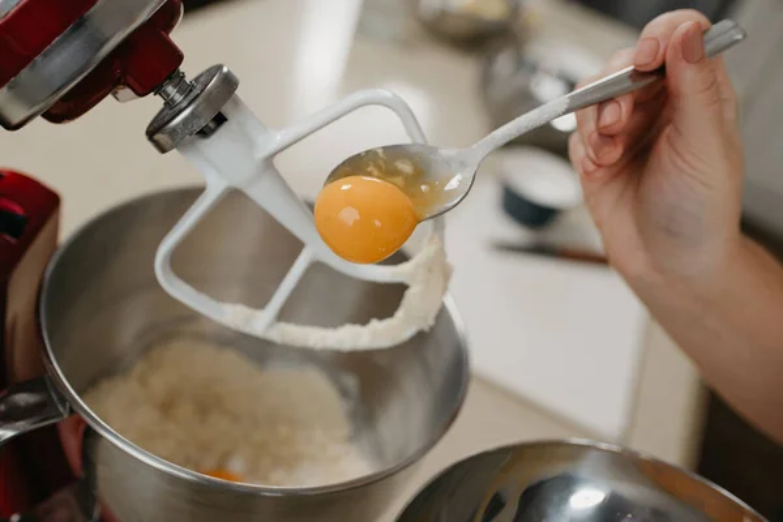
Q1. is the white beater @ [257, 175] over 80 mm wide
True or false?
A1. True.

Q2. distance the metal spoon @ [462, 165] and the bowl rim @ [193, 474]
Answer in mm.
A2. 184 mm.

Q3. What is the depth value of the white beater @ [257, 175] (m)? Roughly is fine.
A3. 0.52 m.

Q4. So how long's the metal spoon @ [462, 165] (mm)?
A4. 204 mm.

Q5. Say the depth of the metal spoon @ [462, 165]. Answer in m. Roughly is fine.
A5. 0.53 m.

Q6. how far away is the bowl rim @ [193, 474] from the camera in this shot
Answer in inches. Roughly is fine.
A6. 18 in.

